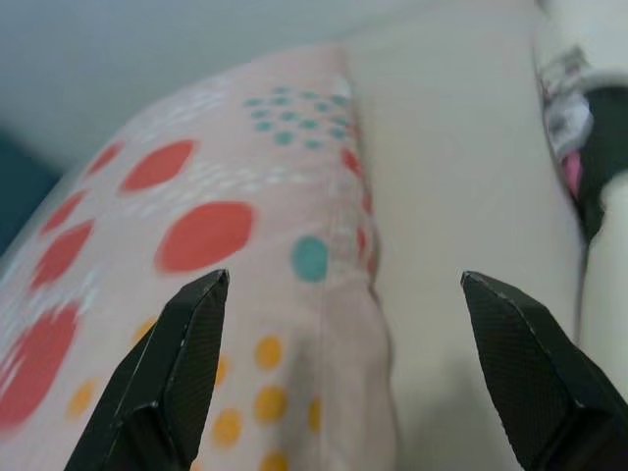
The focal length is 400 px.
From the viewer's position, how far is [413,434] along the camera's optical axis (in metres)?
0.264

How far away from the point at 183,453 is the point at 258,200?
207 millimetres

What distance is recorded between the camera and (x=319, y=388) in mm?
199

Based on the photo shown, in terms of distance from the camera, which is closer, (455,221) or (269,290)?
(269,290)

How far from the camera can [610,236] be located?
10.73 inches

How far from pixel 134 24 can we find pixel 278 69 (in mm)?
539

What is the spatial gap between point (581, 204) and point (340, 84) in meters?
0.283

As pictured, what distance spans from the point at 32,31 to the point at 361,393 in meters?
0.990

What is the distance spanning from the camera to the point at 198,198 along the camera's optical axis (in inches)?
11.09

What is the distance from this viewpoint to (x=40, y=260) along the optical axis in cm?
32.2

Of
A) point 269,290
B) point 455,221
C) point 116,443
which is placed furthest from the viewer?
point 455,221

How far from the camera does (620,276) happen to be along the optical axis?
254 millimetres

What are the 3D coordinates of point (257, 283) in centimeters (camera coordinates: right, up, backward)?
(-3.3, -3.1, -22.6)

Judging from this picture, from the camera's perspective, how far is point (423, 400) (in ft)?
0.917

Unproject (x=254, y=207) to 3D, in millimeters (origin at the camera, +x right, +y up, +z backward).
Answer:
(-41, 15, -266)

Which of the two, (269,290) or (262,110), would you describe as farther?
(262,110)

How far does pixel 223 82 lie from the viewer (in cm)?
43.3

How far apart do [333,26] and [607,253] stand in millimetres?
744

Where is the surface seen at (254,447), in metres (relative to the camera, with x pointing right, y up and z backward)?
(-0.027, -0.096, -0.172)

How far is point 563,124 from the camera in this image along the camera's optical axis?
1.193ft

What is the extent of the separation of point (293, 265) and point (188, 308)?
155mm

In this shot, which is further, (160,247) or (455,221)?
(455,221)

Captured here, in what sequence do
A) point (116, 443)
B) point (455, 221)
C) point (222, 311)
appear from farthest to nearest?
point (455, 221) > point (222, 311) > point (116, 443)
